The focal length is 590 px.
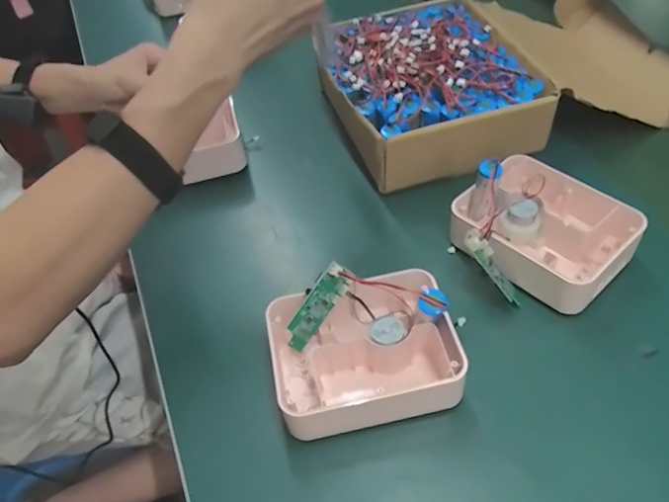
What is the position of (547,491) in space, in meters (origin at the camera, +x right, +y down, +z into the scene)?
(0.136, 0.153, 0.373)

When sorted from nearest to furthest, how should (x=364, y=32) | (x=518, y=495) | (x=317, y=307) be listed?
(x=518, y=495), (x=317, y=307), (x=364, y=32)

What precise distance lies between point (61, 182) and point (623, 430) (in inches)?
15.61

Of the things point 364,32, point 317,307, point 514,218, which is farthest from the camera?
point 364,32

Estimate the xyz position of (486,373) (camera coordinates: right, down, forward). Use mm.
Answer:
(109, 88, 423)

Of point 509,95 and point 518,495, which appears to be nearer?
point 518,495

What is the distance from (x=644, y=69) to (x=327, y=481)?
21.87 inches

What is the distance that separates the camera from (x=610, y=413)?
0.40 meters

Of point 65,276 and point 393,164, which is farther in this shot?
point 393,164

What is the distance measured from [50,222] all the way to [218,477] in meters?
0.20

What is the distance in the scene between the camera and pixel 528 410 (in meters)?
0.40

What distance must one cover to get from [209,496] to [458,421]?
0.18 meters

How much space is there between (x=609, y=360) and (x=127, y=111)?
1.235 ft

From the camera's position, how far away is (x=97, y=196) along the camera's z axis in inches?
14.20

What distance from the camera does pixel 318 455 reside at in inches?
16.06

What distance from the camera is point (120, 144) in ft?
1.55

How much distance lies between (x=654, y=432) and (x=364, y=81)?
1.238ft

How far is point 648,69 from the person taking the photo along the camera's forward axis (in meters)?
0.65

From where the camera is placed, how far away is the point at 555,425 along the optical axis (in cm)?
39.4

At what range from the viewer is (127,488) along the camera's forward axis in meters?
0.78

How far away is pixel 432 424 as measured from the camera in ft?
1.33

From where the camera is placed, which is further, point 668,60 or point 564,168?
point 668,60

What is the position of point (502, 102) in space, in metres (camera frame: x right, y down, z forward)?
(0.151, -0.134, 0.530)
